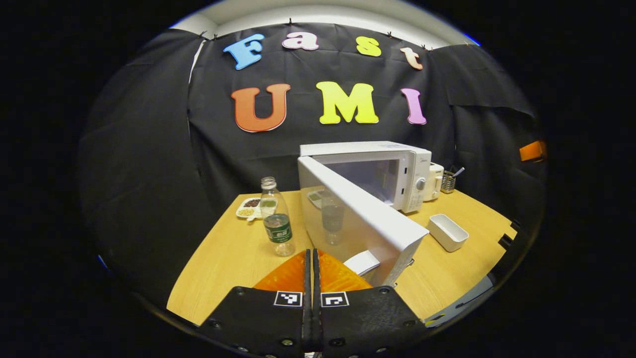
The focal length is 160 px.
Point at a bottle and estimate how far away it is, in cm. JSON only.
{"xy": [272, 205], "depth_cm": 31.1}
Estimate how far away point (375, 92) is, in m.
0.76
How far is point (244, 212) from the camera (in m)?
0.53
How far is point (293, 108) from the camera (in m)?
0.73
